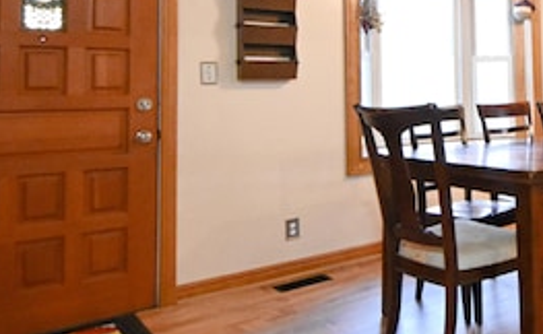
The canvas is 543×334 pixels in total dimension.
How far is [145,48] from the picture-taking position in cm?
323

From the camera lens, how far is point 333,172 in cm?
381

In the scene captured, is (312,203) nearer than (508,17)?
Yes

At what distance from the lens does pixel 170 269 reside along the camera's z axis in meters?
3.29

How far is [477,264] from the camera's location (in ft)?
6.67

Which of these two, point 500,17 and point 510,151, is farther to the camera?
point 500,17

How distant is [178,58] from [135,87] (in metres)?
0.28

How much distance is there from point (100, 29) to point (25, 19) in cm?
30

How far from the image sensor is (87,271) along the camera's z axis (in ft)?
10.3

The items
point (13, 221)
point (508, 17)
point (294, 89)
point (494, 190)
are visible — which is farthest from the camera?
point (508, 17)

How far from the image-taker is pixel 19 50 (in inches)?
118

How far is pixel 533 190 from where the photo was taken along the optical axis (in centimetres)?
189

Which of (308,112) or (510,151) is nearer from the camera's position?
(510,151)

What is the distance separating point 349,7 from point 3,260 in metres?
2.35

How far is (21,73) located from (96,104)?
1.05 ft

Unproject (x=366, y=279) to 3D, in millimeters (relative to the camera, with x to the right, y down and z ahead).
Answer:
(566, 661, 3455)

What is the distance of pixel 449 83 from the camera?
197 inches

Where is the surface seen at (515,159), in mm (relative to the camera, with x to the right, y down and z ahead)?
(952, -30, 2196)

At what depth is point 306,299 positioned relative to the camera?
3.18 m

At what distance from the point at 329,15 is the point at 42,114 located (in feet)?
5.63

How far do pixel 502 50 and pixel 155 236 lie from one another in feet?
10.9

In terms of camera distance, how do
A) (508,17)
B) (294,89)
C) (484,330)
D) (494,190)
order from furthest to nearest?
(508,17)
(294,89)
(484,330)
(494,190)

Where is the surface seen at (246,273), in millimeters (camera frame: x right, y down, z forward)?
(-115, 610, 3519)
